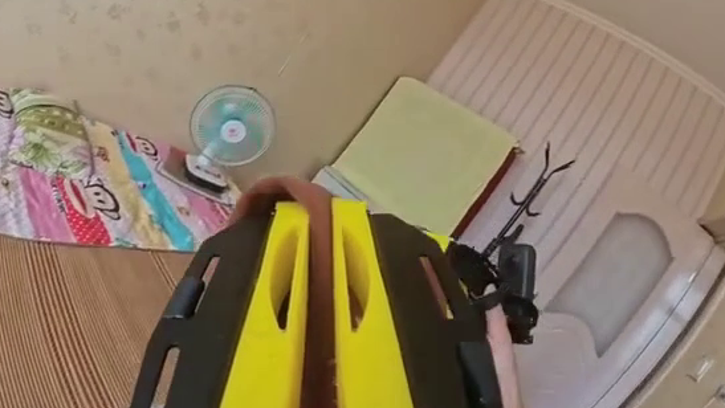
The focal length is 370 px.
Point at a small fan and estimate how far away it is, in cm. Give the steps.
Position in the image: (229, 125)
Edges: (197, 107), (251, 161)
Span in the image = sqrt((251 - 197)**2 + (161 - 107)**2) = 76 px
Actual span ~ 32.6 cm
Depth = focal length * actual span / span in the image = 370 * 32.6 / 76 = 158.7 cm
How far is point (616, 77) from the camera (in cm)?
207.3
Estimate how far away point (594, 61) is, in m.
2.17
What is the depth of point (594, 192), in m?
2.04
